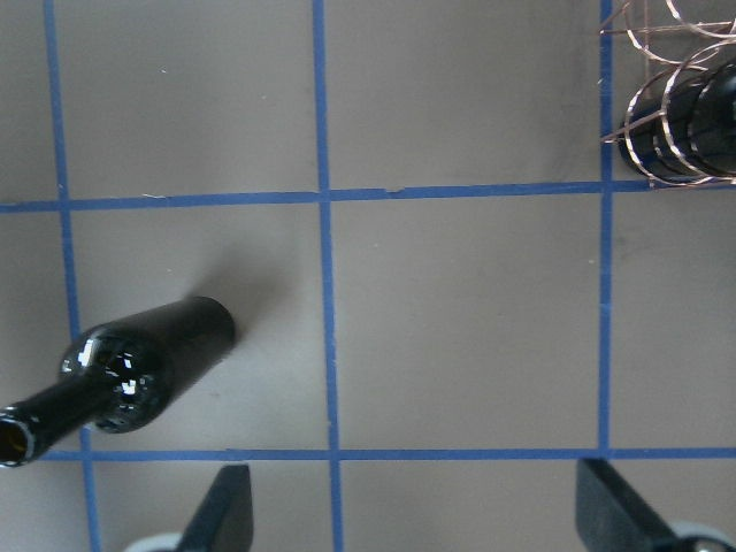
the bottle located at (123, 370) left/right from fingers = left 6.4 in
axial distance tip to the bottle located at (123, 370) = 6.4 in
